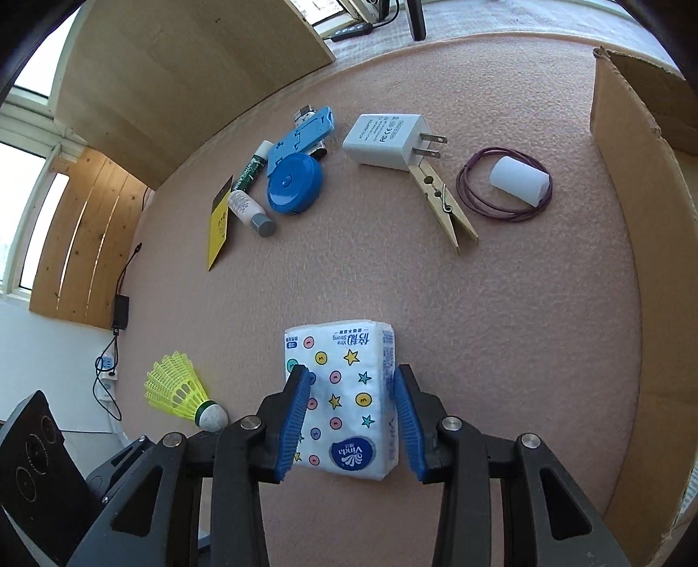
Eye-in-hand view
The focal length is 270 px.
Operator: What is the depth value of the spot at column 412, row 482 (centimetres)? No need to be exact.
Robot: 12 cm
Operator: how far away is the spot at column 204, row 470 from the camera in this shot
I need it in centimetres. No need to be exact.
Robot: 6 cm
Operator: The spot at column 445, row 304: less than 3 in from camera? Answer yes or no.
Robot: No
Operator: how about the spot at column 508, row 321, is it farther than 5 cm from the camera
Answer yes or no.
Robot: Yes
